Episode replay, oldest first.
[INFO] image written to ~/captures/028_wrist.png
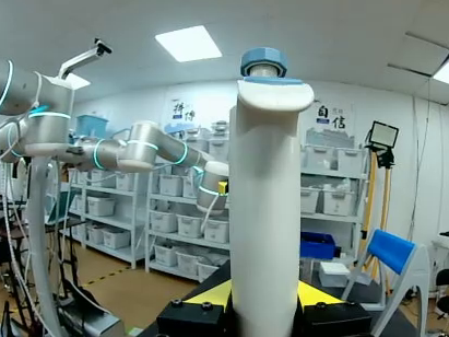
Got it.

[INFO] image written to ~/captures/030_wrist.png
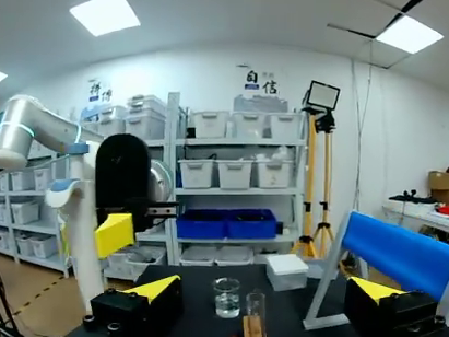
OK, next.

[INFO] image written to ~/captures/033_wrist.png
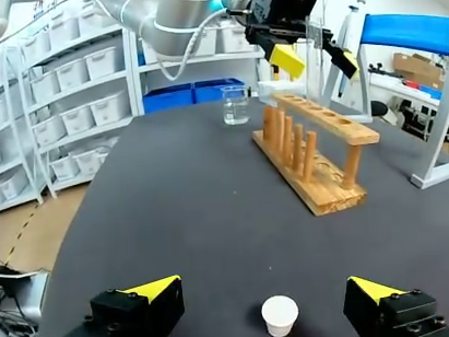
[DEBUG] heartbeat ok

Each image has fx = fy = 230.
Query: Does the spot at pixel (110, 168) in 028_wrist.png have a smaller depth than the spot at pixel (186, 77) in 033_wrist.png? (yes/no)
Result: yes
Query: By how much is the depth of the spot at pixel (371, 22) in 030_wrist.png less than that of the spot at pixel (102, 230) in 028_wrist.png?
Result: 139 centimetres
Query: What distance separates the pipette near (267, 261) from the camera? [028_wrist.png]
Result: about 7 centimetres
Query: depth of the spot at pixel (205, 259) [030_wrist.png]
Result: about 199 centimetres
